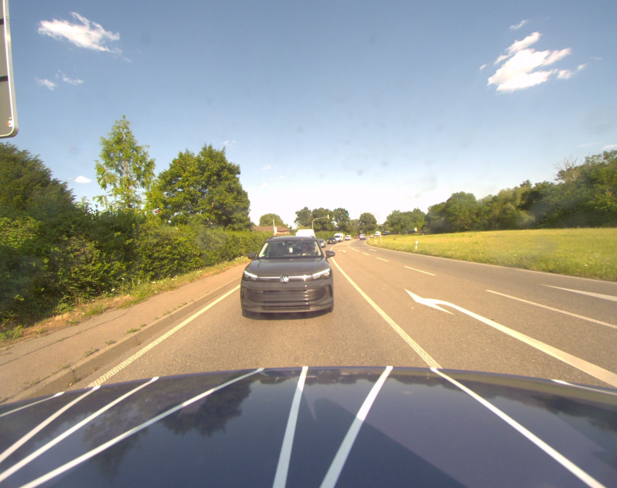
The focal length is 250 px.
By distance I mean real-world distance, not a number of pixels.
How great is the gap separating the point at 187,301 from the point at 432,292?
22.1ft

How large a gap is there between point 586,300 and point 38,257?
38.9 feet

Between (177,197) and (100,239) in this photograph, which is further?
(177,197)

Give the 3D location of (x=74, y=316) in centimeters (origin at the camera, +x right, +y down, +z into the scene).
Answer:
(-503, 155, 530)

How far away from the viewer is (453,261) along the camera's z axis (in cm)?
1508

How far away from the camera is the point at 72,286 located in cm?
549

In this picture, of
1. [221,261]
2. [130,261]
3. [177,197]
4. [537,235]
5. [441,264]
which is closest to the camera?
[130,261]

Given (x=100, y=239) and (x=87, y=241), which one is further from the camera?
(x=100, y=239)

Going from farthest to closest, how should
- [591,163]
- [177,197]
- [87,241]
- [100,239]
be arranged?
1. [591,163]
2. [177,197]
3. [100,239]
4. [87,241]

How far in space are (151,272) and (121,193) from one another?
7461mm

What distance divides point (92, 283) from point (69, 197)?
1173cm

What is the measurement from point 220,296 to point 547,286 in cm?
969

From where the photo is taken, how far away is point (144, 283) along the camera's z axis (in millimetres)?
7779

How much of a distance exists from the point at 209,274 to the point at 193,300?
4677mm

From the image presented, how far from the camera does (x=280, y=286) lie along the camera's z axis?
4.34 metres

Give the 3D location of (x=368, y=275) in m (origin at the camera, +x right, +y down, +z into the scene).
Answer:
(2.58, 1.35, 10.73)

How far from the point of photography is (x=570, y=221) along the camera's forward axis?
159 ft

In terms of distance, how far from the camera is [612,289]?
6804mm

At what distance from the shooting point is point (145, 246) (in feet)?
25.7

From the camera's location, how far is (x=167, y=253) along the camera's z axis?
8668 millimetres

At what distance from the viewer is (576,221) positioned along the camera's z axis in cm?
4794

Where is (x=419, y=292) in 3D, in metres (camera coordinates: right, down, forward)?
(3.20, 1.39, 7.26)

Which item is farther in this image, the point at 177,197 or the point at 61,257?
the point at 177,197
